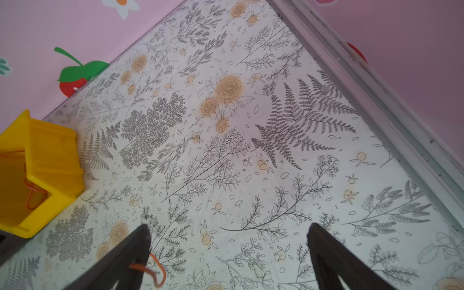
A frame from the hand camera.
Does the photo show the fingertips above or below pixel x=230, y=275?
above
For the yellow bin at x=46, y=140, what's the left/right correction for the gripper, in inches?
left by 13.0
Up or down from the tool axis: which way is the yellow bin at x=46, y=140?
down
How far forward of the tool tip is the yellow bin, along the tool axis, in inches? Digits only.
8.1
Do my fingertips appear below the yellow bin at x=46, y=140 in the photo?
yes
